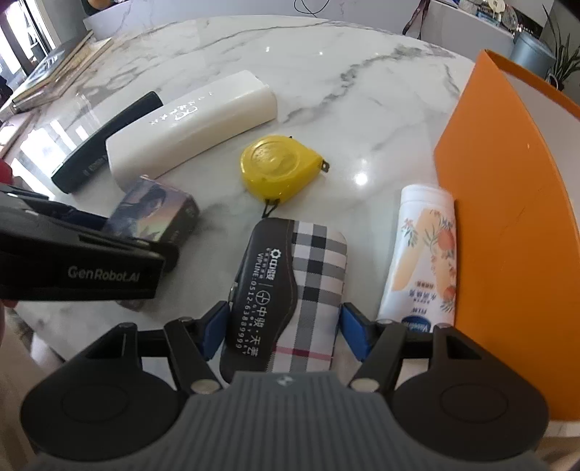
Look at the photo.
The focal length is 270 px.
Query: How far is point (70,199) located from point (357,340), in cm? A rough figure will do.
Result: 29
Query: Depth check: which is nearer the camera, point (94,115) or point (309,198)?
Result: point (309,198)
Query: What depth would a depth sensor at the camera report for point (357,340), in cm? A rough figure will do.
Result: 10
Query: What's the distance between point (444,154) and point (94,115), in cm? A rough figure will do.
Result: 41
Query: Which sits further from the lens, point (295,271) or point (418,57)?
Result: point (418,57)
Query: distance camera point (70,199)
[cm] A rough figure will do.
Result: 21
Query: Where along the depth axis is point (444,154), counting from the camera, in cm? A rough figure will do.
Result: 19
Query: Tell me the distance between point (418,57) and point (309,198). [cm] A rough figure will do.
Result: 32
